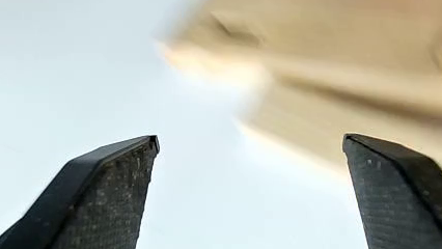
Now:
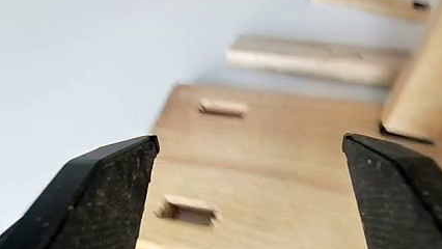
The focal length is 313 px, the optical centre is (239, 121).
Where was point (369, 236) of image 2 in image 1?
on the gripper
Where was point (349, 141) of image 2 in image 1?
on the gripper
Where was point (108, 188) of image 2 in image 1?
on the gripper
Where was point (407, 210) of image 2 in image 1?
on the gripper
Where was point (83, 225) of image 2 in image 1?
on the gripper
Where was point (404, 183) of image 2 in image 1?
on the gripper
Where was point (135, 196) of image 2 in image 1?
on the gripper
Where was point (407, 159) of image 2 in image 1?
on the gripper
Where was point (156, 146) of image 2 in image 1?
on the gripper
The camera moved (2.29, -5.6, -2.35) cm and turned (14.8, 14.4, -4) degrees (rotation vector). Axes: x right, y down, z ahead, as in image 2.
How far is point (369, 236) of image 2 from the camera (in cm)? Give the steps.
In image 1: it moves with the camera, so can't triangulate
Depth by eye ≈ 8.4 cm
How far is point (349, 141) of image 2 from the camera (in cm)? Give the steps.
In image 1: it moves with the camera, so can't triangulate
Depth by eye ≈ 9.9 cm
